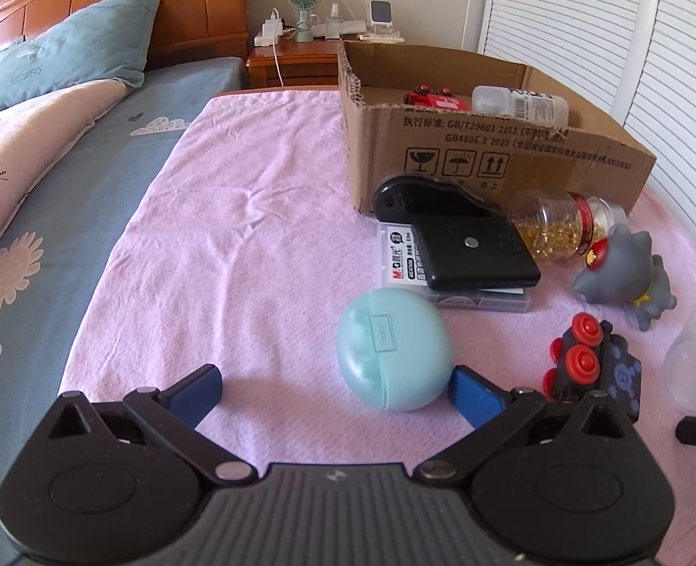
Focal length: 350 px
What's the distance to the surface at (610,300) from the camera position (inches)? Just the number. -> 6.7
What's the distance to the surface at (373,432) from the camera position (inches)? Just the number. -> 5.3
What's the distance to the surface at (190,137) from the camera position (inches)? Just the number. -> 11.9
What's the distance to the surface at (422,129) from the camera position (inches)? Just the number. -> 6.9
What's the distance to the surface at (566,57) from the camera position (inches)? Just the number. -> 24.4
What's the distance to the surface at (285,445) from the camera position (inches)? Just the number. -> 5.1
